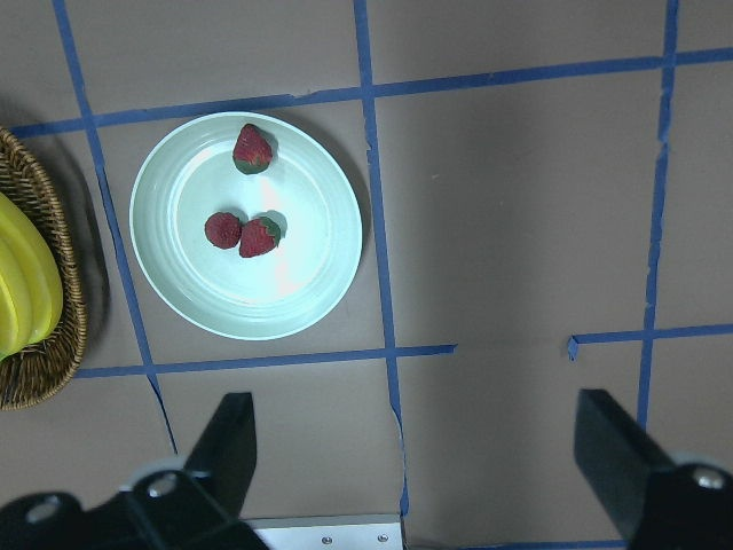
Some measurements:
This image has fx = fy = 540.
Would the plate go between two walls 15 inches apart? (Y/N)
Y.
Would the strawberry at (253, 151) go between two walls 0.61 inches apart? (Y/N)
N.
Identify whichever of the strawberry at (253, 151) and the plate lies farther from the camera.
It would be the plate.
